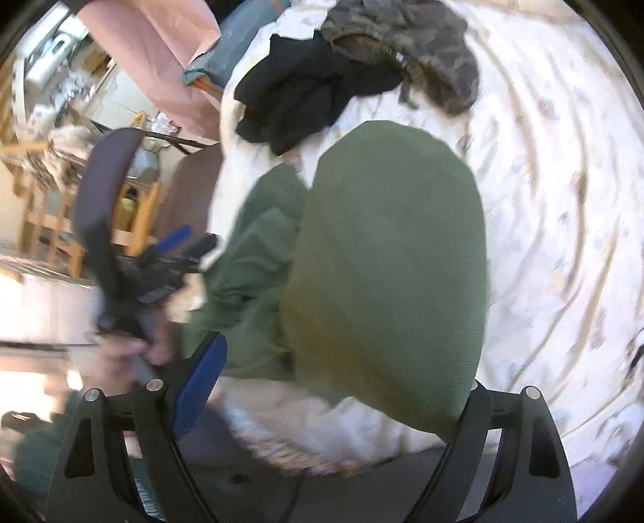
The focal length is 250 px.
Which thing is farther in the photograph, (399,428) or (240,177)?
(240,177)

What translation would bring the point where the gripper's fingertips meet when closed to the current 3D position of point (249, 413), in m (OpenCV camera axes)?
(-0.122, 0.240, 0.277)

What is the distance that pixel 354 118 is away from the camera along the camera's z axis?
0.404m

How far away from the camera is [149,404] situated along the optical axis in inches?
2.38

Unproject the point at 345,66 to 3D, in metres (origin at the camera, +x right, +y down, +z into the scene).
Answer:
(0.058, -0.353, 0.326)

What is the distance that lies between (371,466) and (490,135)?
0.572m

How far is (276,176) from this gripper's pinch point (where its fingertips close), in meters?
0.348

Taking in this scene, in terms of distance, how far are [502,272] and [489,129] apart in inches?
9.54

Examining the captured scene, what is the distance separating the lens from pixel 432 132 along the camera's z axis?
0.344 metres

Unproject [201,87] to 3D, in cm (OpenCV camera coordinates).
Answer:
(-25.0, -40.6, 40.7)

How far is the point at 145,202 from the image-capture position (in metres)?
1.385

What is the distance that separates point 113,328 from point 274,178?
0.338m

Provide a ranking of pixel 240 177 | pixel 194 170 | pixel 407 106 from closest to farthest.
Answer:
1. pixel 407 106
2. pixel 240 177
3. pixel 194 170

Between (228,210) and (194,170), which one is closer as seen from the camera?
(228,210)

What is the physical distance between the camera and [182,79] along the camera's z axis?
0.368 m

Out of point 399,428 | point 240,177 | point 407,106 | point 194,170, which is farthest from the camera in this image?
point 194,170

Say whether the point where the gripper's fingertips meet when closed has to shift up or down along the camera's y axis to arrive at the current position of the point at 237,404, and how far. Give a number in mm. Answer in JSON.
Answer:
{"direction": "down", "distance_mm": 231}

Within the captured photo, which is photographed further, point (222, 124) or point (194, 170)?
point (194, 170)

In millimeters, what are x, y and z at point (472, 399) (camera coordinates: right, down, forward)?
(56, 46, 65)

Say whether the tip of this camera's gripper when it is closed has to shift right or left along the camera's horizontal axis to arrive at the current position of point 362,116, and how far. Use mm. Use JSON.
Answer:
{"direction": "right", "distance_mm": 94}

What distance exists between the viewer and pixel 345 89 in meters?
0.348

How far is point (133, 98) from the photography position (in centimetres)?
139.7

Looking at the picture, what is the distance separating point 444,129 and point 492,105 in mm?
121

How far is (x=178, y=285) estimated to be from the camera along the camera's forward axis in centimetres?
22.0

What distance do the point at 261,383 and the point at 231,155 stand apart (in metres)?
0.468

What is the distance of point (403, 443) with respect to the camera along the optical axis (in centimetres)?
27.9

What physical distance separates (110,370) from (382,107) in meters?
0.574
